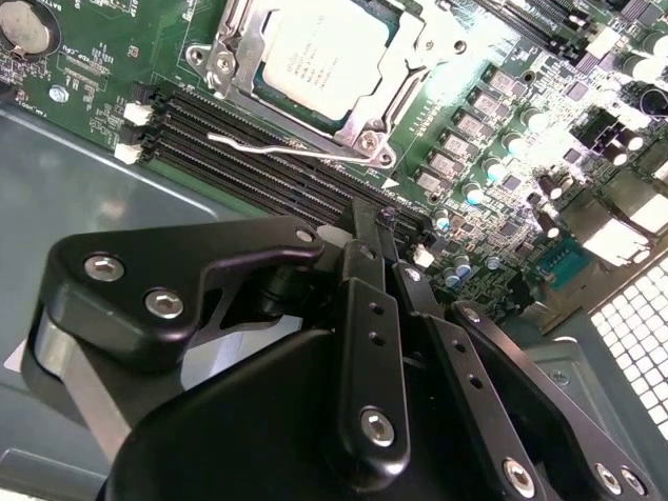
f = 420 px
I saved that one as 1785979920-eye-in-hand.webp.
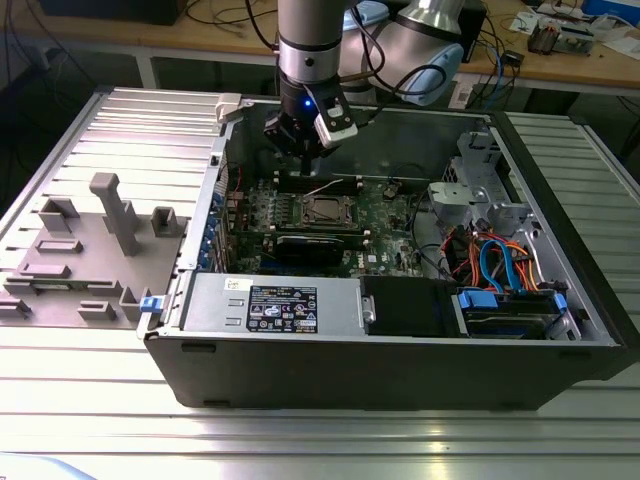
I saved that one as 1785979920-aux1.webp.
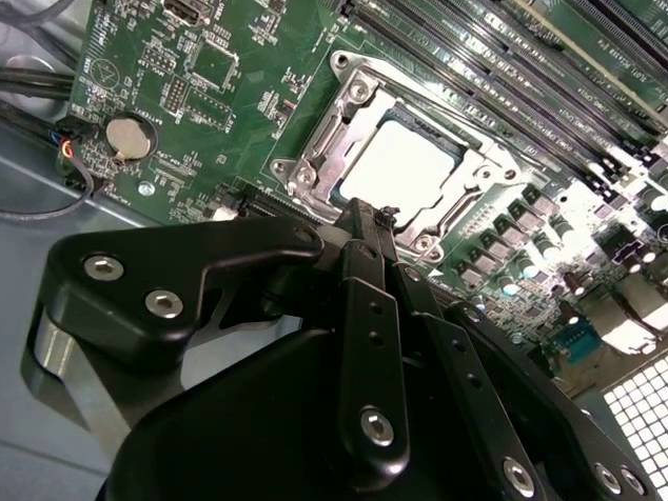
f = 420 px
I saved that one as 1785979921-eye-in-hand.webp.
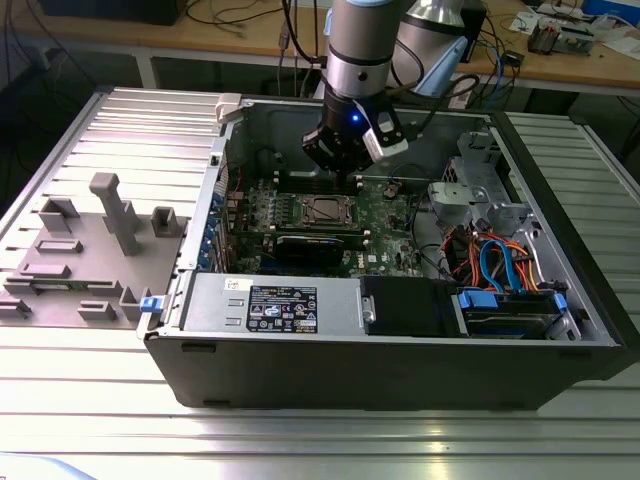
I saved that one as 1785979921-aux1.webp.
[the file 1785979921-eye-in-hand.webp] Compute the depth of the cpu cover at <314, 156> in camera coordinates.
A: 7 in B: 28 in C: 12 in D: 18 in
A
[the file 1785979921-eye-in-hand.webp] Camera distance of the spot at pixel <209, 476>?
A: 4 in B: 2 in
B
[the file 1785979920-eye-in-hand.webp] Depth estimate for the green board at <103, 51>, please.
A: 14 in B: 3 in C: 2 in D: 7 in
D
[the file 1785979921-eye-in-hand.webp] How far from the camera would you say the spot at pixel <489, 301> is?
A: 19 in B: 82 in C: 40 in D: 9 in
D
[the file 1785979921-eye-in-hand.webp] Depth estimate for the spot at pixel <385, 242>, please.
6 in
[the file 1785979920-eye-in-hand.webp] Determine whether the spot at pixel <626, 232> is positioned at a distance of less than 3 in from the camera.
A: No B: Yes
A
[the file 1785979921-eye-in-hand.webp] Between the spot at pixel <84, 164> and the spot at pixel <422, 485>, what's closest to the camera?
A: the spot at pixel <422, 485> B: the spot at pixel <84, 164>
A
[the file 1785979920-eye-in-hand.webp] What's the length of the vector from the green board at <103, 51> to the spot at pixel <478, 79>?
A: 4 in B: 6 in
B
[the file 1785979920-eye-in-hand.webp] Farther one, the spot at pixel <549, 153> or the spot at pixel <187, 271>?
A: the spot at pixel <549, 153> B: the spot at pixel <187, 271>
A
